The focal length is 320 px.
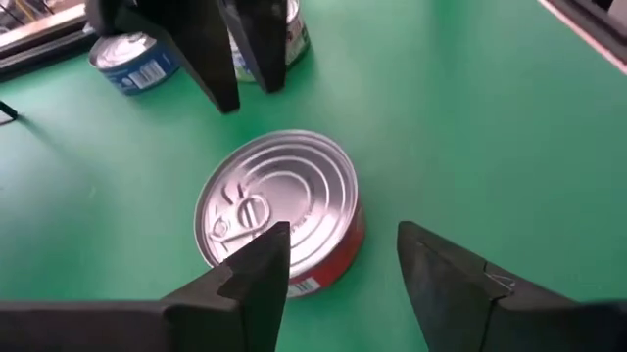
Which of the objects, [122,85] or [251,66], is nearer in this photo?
[251,66]

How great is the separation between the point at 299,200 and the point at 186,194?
0.107 meters

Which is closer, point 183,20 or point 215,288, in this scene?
point 215,288

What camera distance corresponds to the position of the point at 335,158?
15.3 cm

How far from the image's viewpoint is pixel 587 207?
0.145m

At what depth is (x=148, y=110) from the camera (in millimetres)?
287

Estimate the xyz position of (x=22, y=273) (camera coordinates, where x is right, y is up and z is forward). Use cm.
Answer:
(-20.5, -6.6, 21.9)

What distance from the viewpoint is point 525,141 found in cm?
17.2

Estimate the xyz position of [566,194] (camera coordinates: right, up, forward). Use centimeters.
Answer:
(12.0, -0.7, 15.1)

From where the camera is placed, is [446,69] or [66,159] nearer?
[446,69]

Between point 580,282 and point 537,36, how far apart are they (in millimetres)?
165

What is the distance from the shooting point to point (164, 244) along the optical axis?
0.653 feet

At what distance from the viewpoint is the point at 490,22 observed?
23.1cm

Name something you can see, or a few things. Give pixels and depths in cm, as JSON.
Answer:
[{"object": "tin", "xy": [282, 210], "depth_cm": 15.0}]

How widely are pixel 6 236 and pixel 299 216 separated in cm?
25.5

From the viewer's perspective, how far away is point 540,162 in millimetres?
163

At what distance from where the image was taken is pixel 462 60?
218mm

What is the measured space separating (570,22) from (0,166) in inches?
19.28
